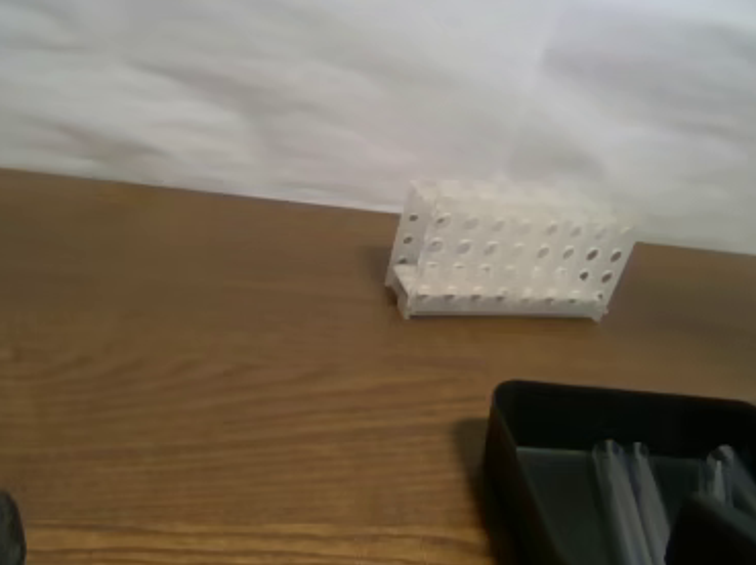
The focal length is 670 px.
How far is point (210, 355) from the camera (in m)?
0.420
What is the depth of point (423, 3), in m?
0.562
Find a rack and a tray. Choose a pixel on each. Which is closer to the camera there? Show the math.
Rack: pixel (509, 250), depth: about 49.3 cm
Tray: pixel (539, 514), depth: about 30.1 cm
Compare the depths: 30.1 < 49.3
Closer to the camera: tray
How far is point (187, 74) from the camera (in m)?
0.567
